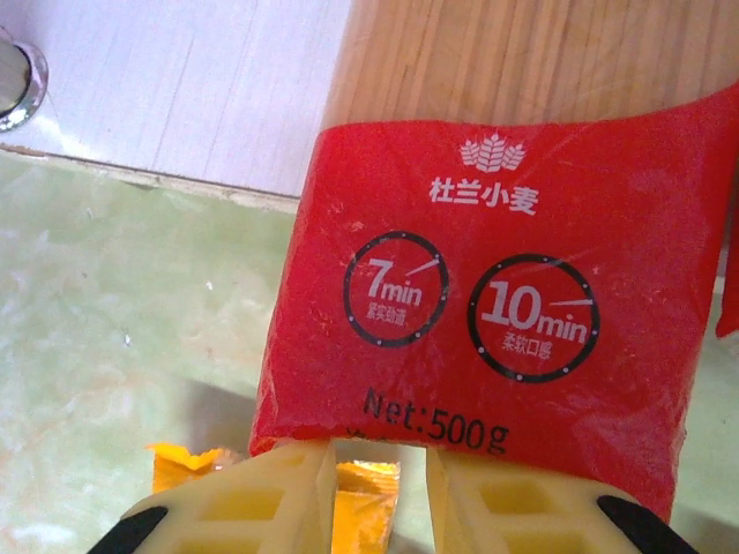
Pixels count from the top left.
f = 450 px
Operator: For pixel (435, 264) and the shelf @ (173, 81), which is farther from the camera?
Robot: the shelf @ (173, 81)
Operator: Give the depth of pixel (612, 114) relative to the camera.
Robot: 7.9 cm
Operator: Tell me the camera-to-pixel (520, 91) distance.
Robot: 8.4 cm
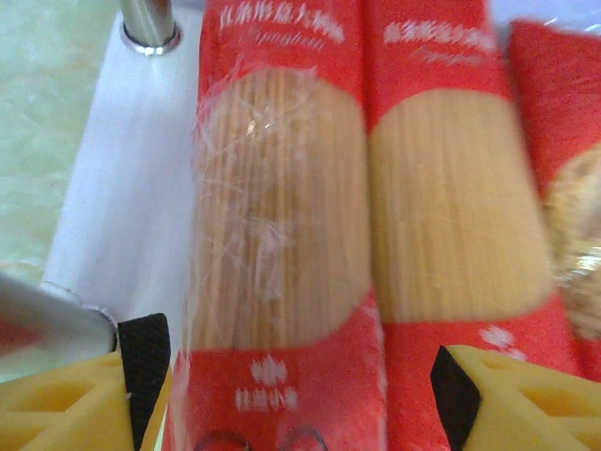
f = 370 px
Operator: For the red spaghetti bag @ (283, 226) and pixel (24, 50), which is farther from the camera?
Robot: pixel (24, 50)
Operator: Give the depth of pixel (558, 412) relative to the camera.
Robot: 6.5 cm
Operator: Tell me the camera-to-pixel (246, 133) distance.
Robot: 14.8 cm
